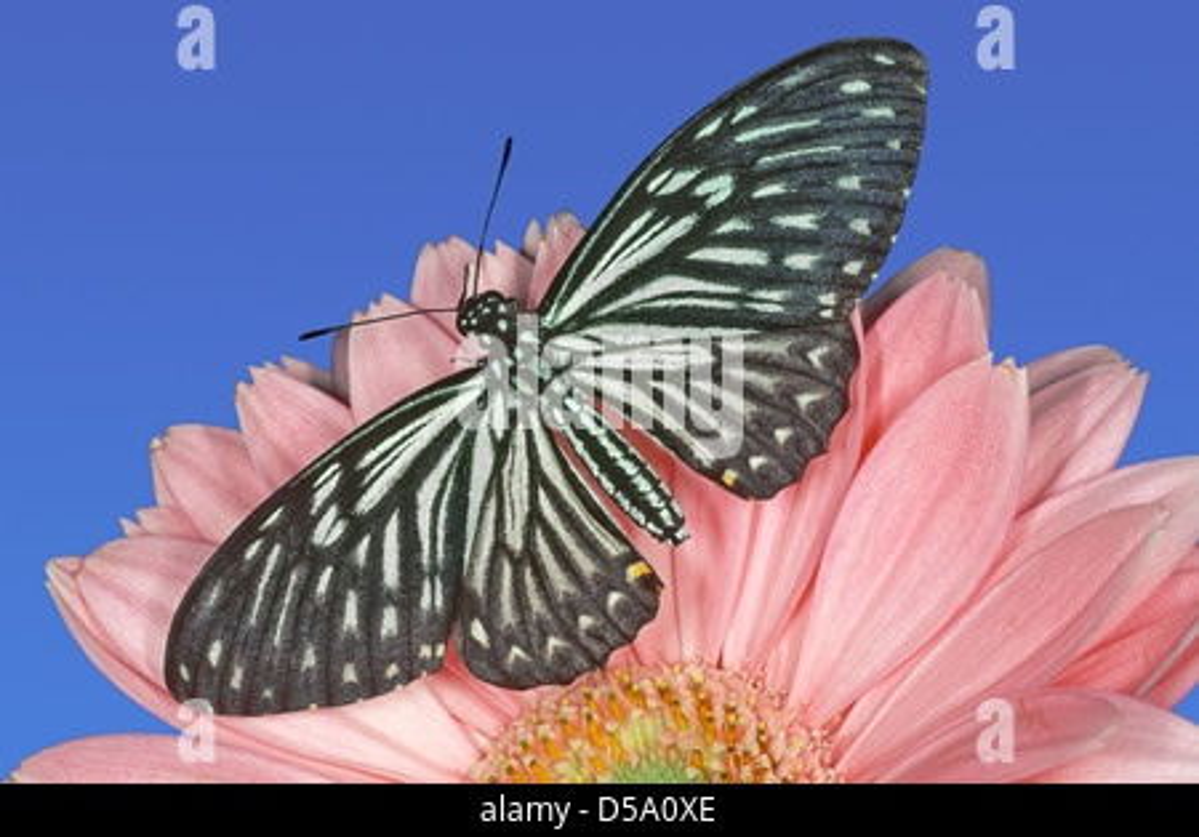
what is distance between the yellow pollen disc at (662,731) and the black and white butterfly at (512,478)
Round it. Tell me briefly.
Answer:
About 3 cm apart.
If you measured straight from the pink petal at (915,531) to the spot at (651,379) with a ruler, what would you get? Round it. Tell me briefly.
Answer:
roughly 3 cm
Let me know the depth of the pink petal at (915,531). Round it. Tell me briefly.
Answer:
Close to 21 cm.
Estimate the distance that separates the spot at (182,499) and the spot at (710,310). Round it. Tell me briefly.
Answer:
My estimate is 6 cm.
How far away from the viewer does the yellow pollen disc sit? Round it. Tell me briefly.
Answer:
Approximately 22 cm.
